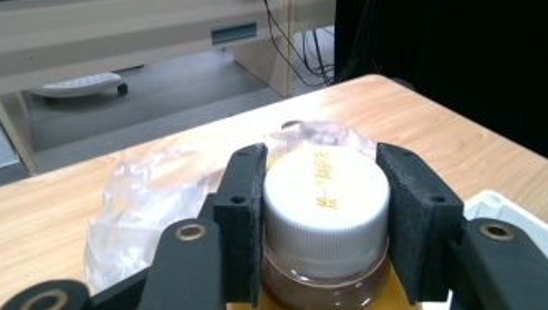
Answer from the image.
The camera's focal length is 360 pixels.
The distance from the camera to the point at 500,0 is 1.16 meters.
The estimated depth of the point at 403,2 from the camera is 1.46 meters.
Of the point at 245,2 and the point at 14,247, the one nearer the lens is the point at 14,247.
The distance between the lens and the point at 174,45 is 1.44 meters.
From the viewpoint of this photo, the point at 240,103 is 1.81 meters away.
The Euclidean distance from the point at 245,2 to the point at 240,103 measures 0.49 meters.
